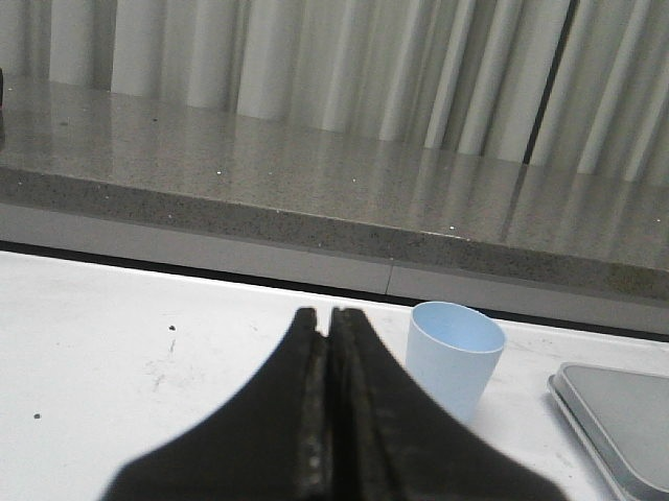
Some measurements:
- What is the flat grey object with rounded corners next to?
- The light blue cup
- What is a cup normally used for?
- A cup is normally used for holding drinks.
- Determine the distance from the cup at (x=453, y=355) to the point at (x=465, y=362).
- 11 millimetres.
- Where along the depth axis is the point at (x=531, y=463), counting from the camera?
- 395 millimetres.
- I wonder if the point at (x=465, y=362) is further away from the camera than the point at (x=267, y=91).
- No.
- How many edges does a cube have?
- Twelve edges
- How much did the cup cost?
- The photo can't show what the cup cost.
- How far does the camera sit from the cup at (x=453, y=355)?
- 379 millimetres.
